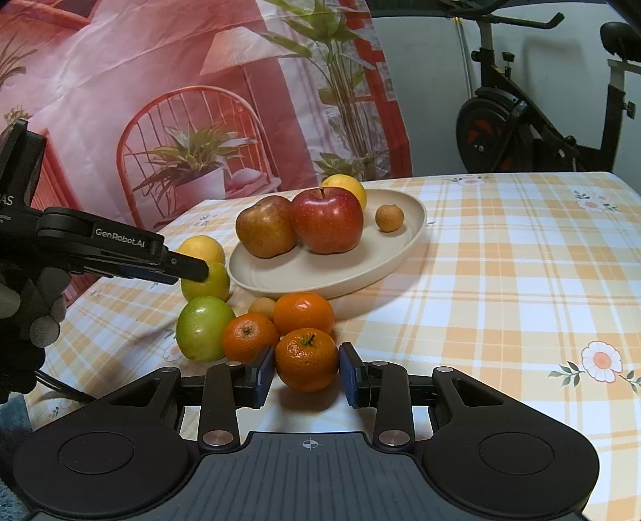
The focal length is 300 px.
<question>Numbering the items starting from the image's right edge, which gets number 1, the small tan fruit at (263, 307) or the small brown round fruit at (390, 217)?</question>
<answer>the small brown round fruit</answer>
<question>If I tell a helper to swap the small tan fruit at (263, 307) with the small brown round fruit at (390, 217), in which direction would they carry the small brown round fruit at (390, 217) across the image, right or left?</question>
<answer>left</answer>
<question>Suppose the mandarin at (306, 359) and the small brown round fruit at (390, 217) were aligned directly in front of the lens, one behind the other. Which would be hidden, the small brown round fruit at (390, 217) or the mandarin at (306, 359)?</question>
<answer>the small brown round fruit</answer>
